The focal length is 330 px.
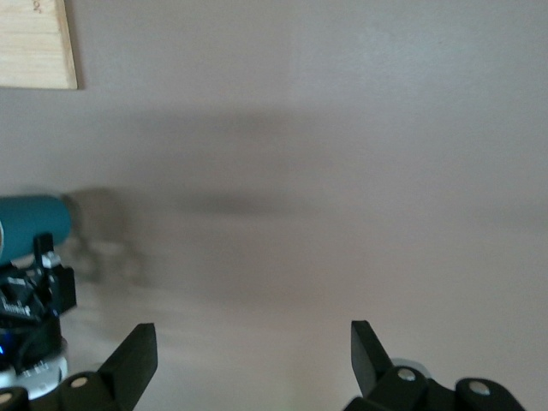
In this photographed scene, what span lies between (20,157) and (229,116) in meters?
0.317

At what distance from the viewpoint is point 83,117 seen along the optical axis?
0.439 meters

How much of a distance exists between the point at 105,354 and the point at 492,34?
28.64 inches

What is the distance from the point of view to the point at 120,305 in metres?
0.539

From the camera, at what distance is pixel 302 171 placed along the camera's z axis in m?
0.423

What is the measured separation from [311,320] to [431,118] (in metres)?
0.323

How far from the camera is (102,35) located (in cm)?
40.1

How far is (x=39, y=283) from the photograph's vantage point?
1.288ft

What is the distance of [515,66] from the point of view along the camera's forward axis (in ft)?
1.156

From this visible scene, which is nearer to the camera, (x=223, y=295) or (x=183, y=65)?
(x=183, y=65)

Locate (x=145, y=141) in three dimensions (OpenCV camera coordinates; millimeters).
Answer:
(-173, -87, 439)

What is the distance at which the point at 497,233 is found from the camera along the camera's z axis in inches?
16.35

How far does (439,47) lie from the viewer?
1.169 ft

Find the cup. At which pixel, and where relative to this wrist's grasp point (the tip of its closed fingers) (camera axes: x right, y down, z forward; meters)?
(33, 225), offset (-0.293, -0.036, 0.248)

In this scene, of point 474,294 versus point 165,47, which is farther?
point 474,294

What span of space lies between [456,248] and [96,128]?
503 millimetres

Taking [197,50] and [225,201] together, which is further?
[225,201]

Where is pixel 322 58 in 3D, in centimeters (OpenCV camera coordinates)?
(5.3, -16.9, 37.6)
